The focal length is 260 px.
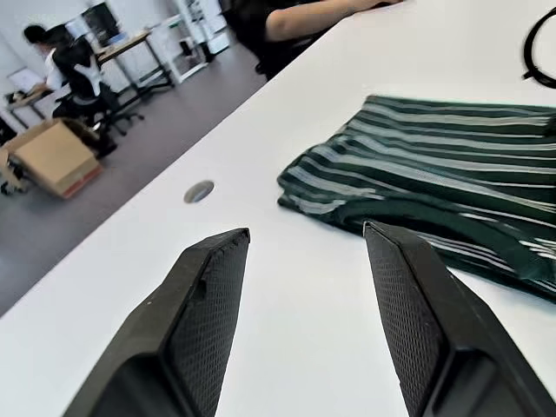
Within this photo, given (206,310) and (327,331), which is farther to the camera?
(327,331)

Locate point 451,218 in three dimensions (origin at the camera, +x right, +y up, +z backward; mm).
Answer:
(141, 2, -222)

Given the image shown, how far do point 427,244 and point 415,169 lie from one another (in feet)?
0.769

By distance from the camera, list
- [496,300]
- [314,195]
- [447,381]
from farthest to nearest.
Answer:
[314,195]
[496,300]
[447,381]

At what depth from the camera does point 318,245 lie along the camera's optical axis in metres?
0.262

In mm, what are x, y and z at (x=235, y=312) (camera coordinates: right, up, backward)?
(-16, -30, -85)

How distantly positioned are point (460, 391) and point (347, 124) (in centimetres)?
36.7

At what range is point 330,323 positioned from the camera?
0.684 ft

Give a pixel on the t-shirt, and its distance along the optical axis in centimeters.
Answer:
(433, 183), 25.4 centimeters

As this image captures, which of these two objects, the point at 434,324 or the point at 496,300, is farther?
the point at 496,300

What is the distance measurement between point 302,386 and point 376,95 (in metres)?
0.402

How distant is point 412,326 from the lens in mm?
63

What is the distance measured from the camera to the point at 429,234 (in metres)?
0.225

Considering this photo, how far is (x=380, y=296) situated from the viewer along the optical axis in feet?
0.289

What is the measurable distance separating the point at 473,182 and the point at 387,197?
74 millimetres

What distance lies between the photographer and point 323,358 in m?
0.194

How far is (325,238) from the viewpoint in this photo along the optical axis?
265mm

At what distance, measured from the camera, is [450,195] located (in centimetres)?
24.0
